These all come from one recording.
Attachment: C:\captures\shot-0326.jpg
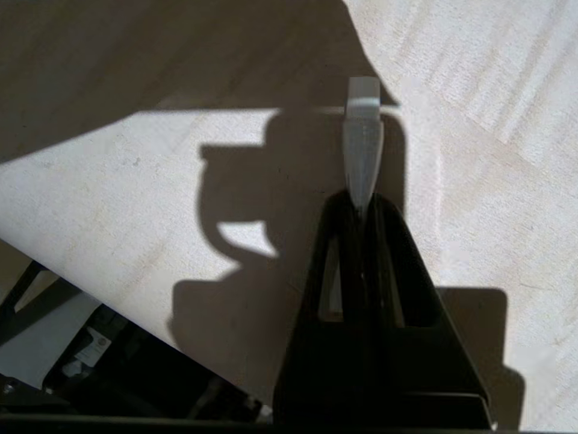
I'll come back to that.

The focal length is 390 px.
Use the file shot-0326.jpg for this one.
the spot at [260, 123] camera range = 123 millimetres
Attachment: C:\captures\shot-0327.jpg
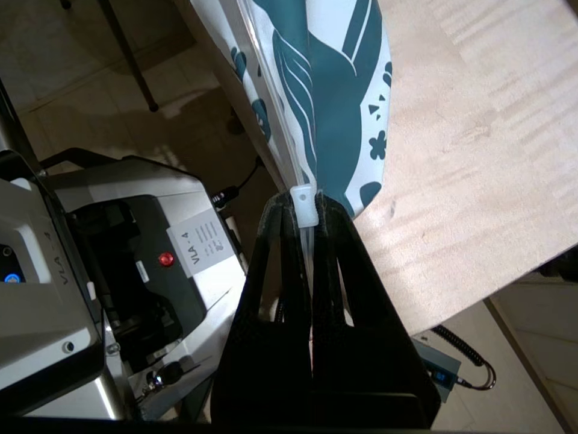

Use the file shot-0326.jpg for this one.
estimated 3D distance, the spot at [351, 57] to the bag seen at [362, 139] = 29 millimetres
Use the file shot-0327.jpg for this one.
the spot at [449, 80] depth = 246 millimetres
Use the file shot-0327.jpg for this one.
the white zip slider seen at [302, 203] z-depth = 110 millimetres
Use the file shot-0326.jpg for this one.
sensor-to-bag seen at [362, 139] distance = 108 millimetres
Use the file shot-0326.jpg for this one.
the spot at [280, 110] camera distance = 122 millimetres
